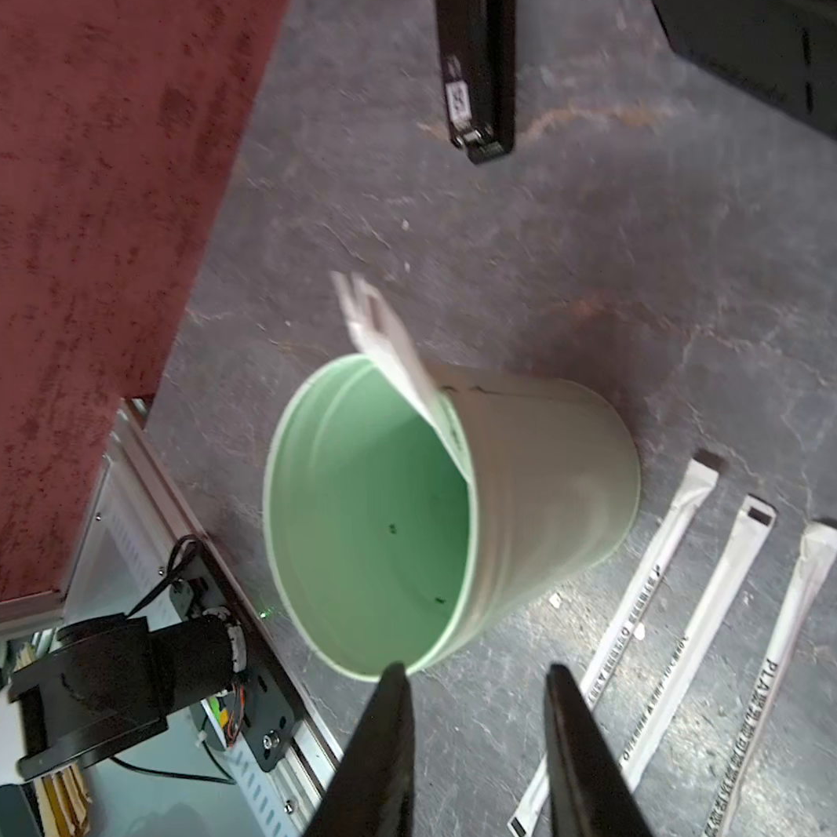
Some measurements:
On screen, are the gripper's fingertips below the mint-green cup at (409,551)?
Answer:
Yes
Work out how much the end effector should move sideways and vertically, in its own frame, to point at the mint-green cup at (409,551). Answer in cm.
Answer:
3.7 centimeters to the left, 9.2 centimeters down
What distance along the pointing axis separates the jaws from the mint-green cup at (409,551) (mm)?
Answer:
About 141 millimeters
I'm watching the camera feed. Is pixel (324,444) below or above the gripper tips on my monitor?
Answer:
Above
